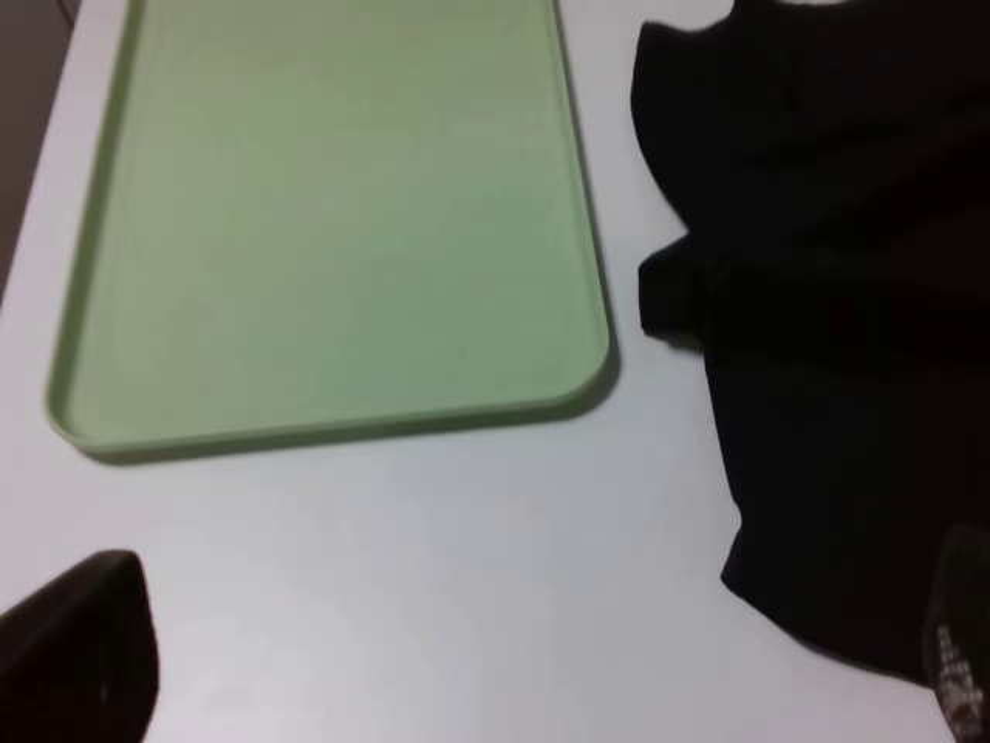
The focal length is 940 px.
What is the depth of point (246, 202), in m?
0.519
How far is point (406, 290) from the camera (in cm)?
48.0
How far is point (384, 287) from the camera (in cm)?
48.2
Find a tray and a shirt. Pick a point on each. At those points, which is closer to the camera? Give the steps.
Tray: at (327, 219), depth ≈ 50.8 cm
Shirt: at (836, 310), depth ≈ 41.5 cm
Comparison: 41.5 < 50.8
Closer to the camera: shirt
